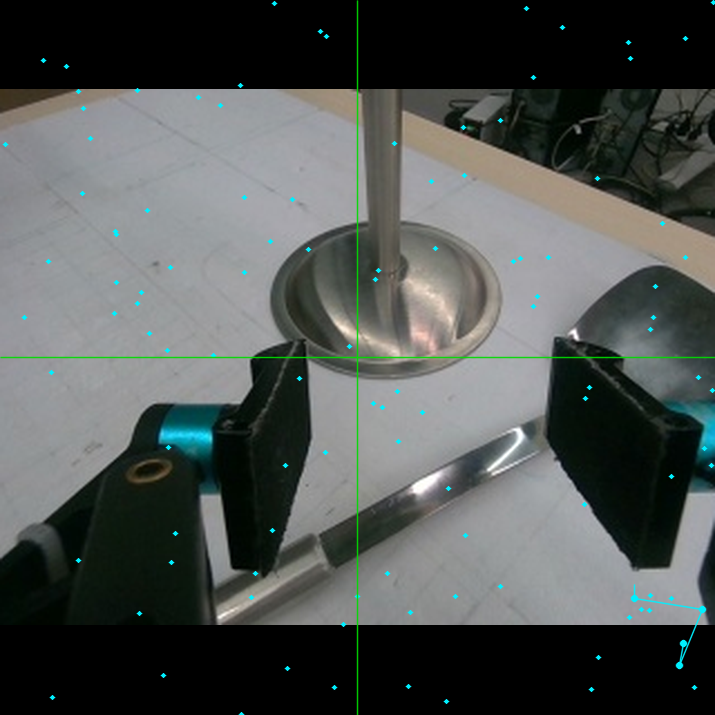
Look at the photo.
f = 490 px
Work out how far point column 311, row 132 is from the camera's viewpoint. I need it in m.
Approximately 0.471 m.
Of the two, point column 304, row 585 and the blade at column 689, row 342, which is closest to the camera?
Point column 304, row 585.
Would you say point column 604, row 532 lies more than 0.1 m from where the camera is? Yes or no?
Yes.
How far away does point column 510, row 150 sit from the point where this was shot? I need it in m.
Approximately 1.637 m.
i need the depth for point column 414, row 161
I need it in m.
Approximately 0.425 m.
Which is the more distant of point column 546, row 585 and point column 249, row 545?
Point column 546, row 585.
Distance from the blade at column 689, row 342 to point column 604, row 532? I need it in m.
Approximately 0.111 m.
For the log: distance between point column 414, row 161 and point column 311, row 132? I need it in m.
Approximately 0.114 m.
